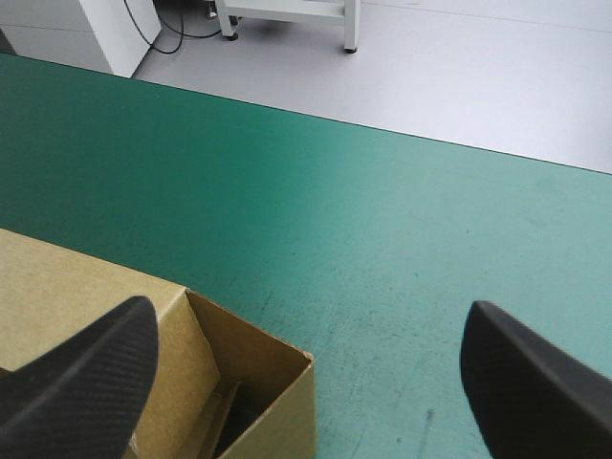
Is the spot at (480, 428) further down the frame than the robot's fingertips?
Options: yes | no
yes
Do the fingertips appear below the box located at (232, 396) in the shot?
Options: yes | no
no
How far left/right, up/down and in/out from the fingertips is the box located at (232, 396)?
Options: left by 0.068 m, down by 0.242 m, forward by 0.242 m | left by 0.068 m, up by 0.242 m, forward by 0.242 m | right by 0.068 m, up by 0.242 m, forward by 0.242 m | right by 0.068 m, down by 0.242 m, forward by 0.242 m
left by 0.068 m, down by 0.242 m, forward by 0.242 m
